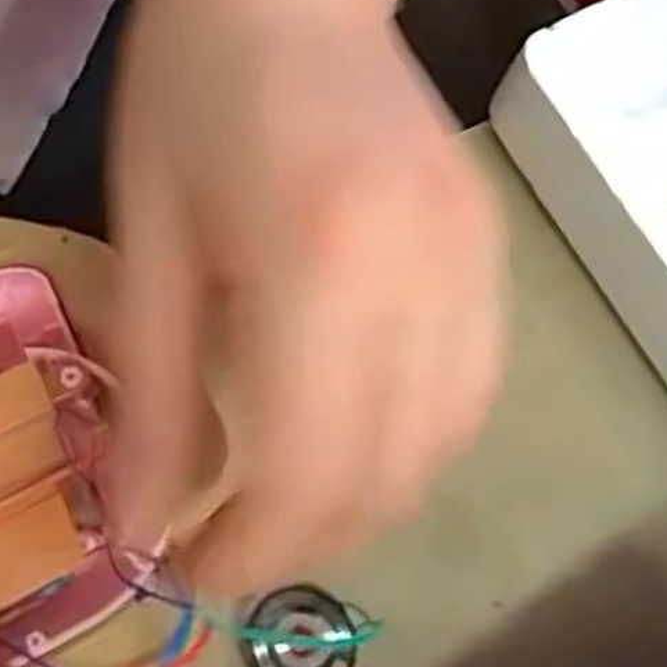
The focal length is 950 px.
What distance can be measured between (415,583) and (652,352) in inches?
3.74

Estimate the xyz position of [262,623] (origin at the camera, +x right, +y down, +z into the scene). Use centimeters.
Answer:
(-1.9, 7.2, 25.4)

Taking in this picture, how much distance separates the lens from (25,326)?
0.801ft

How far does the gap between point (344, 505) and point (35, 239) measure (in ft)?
0.418

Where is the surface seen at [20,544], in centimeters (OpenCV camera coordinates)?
(-6.4, 4.2, 19.6)

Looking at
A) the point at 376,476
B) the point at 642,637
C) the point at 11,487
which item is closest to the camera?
the point at 376,476

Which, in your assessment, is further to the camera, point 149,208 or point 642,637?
point 642,637

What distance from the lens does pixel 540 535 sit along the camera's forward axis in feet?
0.924

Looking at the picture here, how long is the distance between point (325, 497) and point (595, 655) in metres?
0.152

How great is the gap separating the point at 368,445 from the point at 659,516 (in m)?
0.155

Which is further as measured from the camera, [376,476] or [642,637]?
[642,637]

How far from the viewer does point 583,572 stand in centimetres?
27.9

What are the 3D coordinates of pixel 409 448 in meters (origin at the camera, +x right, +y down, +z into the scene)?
(0.012, 0.018, 0.161)

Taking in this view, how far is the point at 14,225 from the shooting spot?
24.1 centimetres

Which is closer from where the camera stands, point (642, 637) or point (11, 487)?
point (11, 487)

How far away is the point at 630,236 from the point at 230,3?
144 mm

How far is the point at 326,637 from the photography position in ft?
0.828

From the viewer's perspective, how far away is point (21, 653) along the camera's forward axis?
0.668 feet

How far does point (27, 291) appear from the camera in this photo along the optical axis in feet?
0.798

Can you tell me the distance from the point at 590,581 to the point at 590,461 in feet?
0.106

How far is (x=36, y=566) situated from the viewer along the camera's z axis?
19.6 cm

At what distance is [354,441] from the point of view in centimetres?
15.4

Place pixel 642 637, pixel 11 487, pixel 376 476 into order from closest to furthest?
pixel 376 476, pixel 11 487, pixel 642 637
